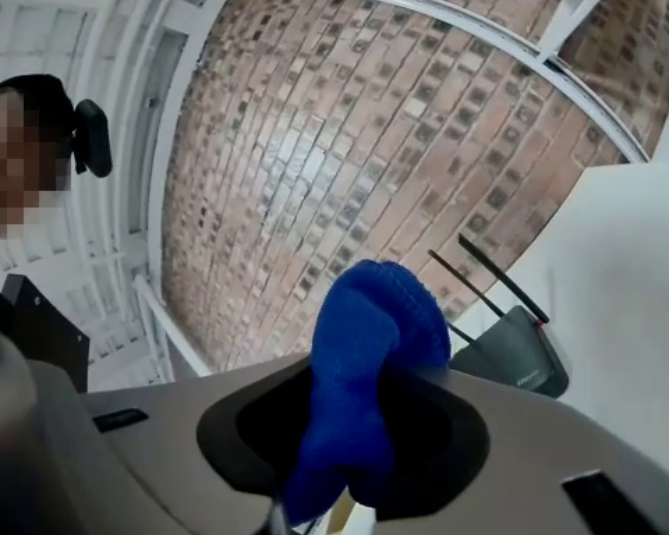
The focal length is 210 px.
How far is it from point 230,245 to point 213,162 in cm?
40.4

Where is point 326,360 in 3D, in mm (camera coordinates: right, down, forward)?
(-4, 41, 91)

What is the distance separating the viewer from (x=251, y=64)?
1.946 feet

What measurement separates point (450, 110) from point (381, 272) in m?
0.565

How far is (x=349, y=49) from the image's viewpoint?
0.439 m

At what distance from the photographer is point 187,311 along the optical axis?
4.983ft

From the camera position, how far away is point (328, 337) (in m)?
0.093

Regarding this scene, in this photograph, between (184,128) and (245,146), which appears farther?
(184,128)

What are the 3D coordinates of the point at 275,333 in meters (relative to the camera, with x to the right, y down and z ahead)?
(-0.292, 0.327, 1.012)

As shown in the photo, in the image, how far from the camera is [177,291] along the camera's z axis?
1.496m

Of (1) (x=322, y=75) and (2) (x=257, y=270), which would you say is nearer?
(1) (x=322, y=75)

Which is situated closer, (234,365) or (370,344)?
(370,344)

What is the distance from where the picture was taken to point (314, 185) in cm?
64.9

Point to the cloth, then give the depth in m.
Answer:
(361, 371), 0.088 m

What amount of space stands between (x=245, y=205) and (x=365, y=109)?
0.596 m

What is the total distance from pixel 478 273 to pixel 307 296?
0.600m

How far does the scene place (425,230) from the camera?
1.767ft

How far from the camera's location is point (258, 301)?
3.243ft
